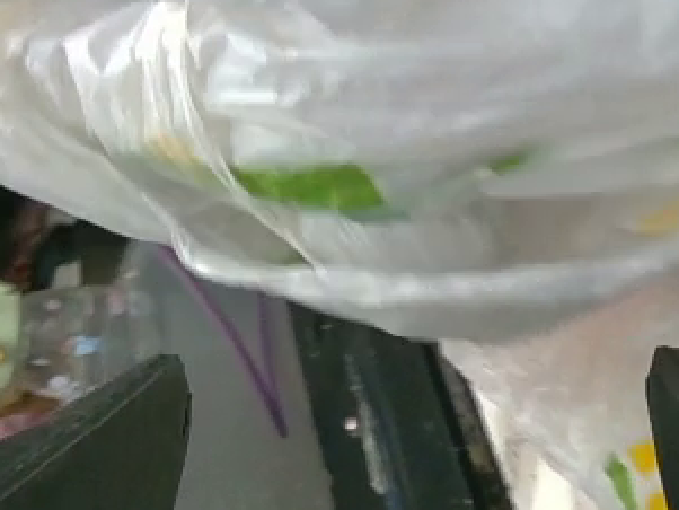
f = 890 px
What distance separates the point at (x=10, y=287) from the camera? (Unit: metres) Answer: Approximately 0.901 m.
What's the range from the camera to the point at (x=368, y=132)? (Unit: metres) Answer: Depth: 0.101 m.
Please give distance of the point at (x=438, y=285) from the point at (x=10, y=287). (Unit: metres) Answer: Approximately 0.856 m.
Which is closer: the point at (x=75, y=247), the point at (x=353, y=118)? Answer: The point at (x=353, y=118) is nearer.
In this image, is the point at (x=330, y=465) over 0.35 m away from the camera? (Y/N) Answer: Y
